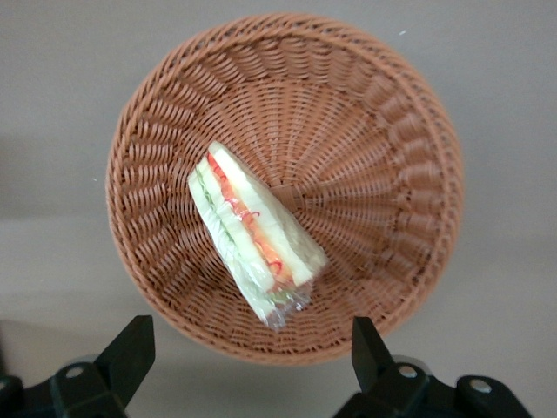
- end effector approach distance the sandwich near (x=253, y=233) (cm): 7.6
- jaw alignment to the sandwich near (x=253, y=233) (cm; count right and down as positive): (-0.6, -2.6)
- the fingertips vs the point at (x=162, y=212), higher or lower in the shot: lower
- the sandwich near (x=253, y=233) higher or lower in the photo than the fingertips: higher
